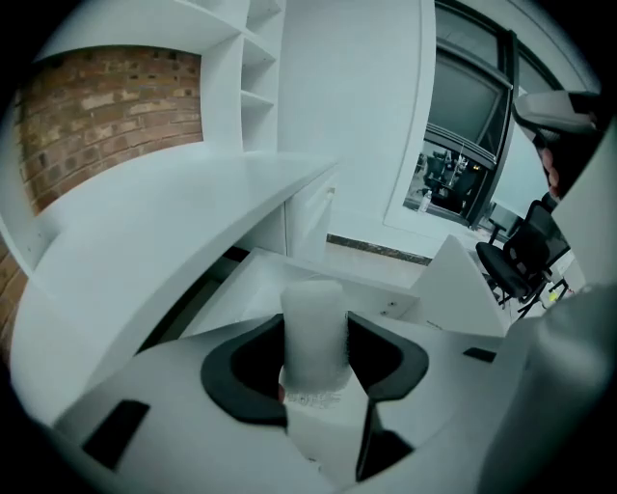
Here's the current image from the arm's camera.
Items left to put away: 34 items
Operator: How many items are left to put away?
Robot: 34 items
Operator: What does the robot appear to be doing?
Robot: Moving a white object at an open drawer
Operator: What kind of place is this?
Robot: It is an indoor room, seemingly an office, with white built-in furniture and a patch of brick wall.
Operator: How long would a straight line from the spot at (292,119) to the spot located at (313,317) be, in millimetres? A rough figure will do.
Robot: 1101 mm
Operator: What's the z-distance of the spot located at (313,317) from the camera, in millimetres? A rough figure will do.
Robot: 77 mm
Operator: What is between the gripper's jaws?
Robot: A plain white object
Operator: Give an estimate of the distance between the spot at (368,234) and the spot at (352,285). (Unit: millimetres) A rough figure will do.
Robot: 1001 mm
Operator: How much distance separates the camera from the spot at (420,192), in millimetres? A rough figure will do.
Robot: 1061 mm
